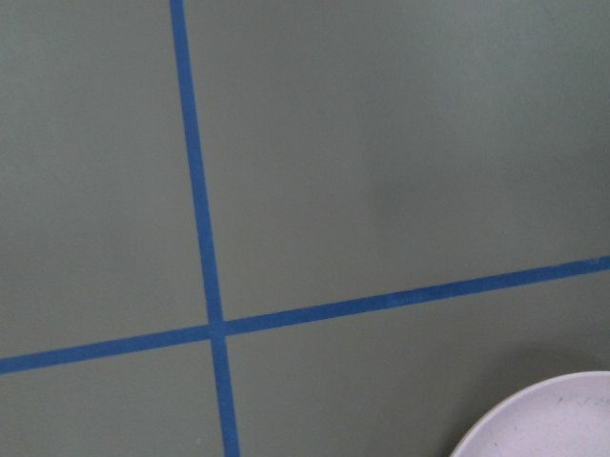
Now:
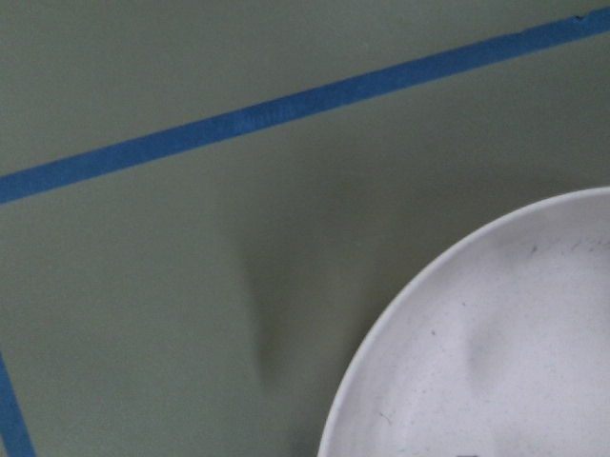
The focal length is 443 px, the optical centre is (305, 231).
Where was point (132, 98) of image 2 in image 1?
[331, 280]
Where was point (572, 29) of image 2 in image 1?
[590, 266]
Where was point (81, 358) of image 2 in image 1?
[281, 431]
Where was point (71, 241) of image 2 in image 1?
[285, 358]
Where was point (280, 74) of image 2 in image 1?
[416, 275]
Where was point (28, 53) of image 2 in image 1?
[278, 248]
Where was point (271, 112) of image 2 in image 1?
[408, 297]
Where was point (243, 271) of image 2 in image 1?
[382, 390]
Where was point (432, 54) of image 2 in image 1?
[505, 273]
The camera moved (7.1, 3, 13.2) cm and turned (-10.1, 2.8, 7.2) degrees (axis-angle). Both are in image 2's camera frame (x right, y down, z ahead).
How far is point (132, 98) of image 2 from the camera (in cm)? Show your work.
Match in image 1: (331, 280)
Lens distortion: small
With the camera's turn undone = (331, 280) rotated by (10.1, -2.8, -7.2) degrees = (310, 200)
Parallax in x = 310 - 132 = 178 px
Pixels from centre = 310 - 305 = 5 px
Depth = (focal length * move right - pixels from centre * move ahead) / parallax = (443 * 7.1 - 5 * 13.2) / 178 = (3145.3 - 66) / 178 = 3079.3 / 178 = 17.3 cm
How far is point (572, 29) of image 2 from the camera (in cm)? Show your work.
Match in image 1: (590, 266)
Lens distortion: small
With the camera's turn undone = (590, 266) rotated by (10.1, -2.8, -7.2) degrees = (560, 154)
Parallax in y = 154 - 29 = 125 px
Pixels from centre = 154 - 231 = -77 px
Depth = (focal length * move down - pixels from centre * move ahead) / parallax = (443 * 3 - (-77) * 13.2) / 125 = (1329 - (-1016.4)) / 125 = 2345.4 / 125 = 18.8 cm
